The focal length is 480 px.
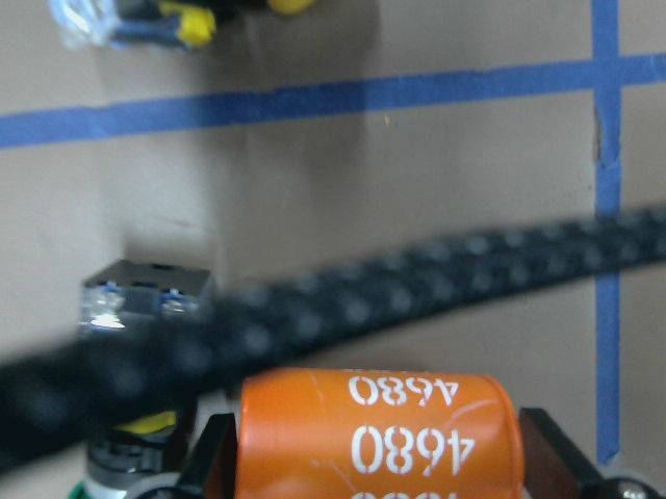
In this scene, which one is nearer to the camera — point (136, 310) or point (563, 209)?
point (136, 310)

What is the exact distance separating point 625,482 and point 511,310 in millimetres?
80

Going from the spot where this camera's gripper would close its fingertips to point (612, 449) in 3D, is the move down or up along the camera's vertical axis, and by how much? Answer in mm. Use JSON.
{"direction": "down", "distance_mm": 23}

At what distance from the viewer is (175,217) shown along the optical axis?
157 millimetres

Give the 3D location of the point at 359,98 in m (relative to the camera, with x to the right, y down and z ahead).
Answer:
(0.008, -0.050, 0.158)

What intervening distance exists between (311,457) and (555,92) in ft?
0.466

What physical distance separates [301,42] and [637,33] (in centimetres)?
11.7

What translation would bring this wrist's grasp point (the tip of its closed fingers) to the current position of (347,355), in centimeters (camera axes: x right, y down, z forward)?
(-0.8, -2.0, 1.3)

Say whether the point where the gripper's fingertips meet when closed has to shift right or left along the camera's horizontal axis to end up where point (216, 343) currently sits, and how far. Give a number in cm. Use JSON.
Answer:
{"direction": "left", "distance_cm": 4.8}

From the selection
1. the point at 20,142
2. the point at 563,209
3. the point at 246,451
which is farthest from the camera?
the point at 563,209

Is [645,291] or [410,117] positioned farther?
[645,291]

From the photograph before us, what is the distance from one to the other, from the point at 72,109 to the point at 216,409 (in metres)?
0.108

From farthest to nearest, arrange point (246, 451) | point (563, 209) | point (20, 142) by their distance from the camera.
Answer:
1. point (563, 209)
2. point (20, 142)
3. point (246, 451)

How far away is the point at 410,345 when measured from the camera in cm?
17.6

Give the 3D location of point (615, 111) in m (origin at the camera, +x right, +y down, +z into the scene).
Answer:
(0.099, -0.050, 0.170)

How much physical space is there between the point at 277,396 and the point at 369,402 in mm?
25

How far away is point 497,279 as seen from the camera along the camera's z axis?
17.5 centimetres

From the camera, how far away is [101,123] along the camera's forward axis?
14.9 centimetres

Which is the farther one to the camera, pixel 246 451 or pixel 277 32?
pixel 277 32

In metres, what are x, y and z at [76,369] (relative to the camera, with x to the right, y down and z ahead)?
(-0.069, 0.031, 0.128)

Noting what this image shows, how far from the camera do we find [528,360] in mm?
183

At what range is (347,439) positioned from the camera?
0.127 metres

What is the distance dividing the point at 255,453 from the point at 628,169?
0.523 feet

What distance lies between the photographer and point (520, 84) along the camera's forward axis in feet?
0.538

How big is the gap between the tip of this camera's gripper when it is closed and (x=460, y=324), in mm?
48

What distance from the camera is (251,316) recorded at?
0.156m

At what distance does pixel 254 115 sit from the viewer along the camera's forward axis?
6.08 inches
